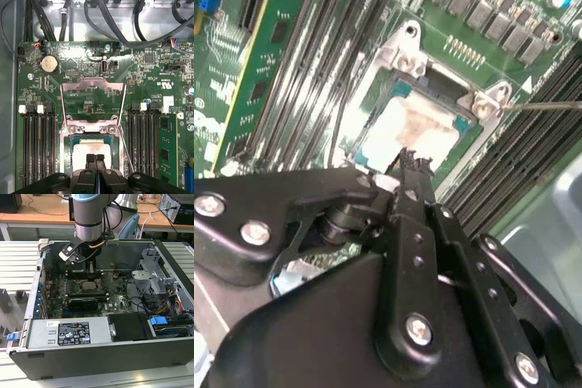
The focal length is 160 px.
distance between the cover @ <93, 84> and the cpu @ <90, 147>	7.0 centimeters
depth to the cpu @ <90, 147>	18.1 centimeters
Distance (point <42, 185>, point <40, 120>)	10.2 centimeters
